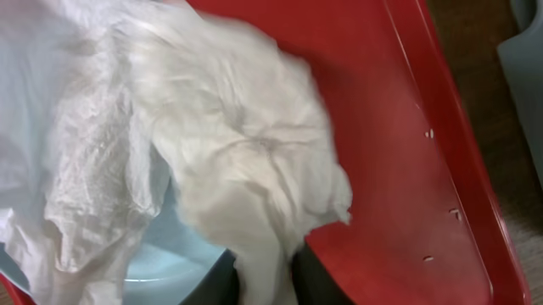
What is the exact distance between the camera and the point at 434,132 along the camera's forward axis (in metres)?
0.189

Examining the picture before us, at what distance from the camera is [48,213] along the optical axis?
5.67 inches

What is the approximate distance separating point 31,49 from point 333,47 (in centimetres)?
18.1

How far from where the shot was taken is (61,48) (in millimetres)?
160

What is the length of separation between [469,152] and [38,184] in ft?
0.865

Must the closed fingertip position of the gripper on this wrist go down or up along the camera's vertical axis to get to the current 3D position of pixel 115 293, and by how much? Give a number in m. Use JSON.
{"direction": "down", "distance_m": 0.045}

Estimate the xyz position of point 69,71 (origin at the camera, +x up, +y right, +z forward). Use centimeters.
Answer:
(4.8, -12.0, 16.0)

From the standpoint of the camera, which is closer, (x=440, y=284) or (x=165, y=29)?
(x=165, y=29)

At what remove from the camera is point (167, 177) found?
0.153m

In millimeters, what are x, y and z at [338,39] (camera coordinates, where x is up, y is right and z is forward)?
(75, 44, 180)

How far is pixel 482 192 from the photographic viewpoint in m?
0.183

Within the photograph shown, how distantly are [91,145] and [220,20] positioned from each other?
0.106 metres

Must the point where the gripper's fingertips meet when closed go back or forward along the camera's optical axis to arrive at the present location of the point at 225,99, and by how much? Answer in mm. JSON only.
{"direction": "forward", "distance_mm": 47}

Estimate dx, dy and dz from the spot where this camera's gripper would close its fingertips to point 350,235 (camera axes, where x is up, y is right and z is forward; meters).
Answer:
(-0.023, 0.055, 0.094)

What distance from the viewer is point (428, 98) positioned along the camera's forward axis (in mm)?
185

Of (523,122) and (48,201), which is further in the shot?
(523,122)

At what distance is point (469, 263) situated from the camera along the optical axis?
0.198 metres

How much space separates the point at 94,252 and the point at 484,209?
243 millimetres

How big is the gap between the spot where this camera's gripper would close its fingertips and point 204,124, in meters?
0.071

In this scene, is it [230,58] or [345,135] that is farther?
[345,135]

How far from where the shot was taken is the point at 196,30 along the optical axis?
152 mm

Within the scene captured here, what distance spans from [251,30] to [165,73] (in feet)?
0.203

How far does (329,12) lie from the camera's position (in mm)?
178

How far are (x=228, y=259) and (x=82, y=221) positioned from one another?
0.111 metres

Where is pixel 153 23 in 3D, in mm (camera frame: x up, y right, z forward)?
(74, -67, 155)

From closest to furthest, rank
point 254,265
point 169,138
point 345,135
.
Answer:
point 254,265 < point 169,138 < point 345,135

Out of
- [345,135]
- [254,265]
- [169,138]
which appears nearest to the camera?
[254,265]
